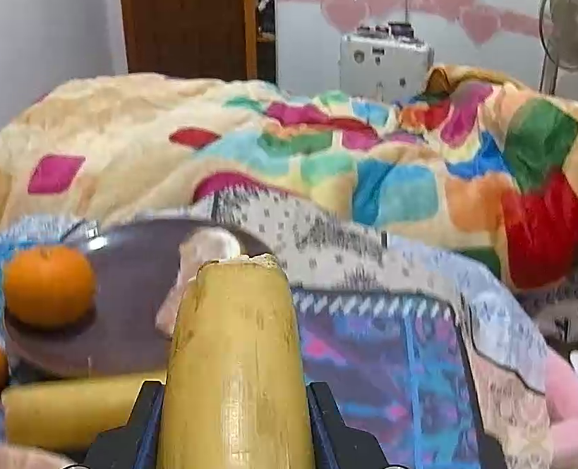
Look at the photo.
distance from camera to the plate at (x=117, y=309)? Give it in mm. 276
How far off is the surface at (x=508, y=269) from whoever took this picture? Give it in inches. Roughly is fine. 20
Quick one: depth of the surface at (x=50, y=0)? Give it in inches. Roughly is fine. 70
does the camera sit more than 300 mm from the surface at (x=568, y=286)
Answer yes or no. yes
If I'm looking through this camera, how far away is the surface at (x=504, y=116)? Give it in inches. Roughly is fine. 26
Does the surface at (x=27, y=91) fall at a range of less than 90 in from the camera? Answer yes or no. yes
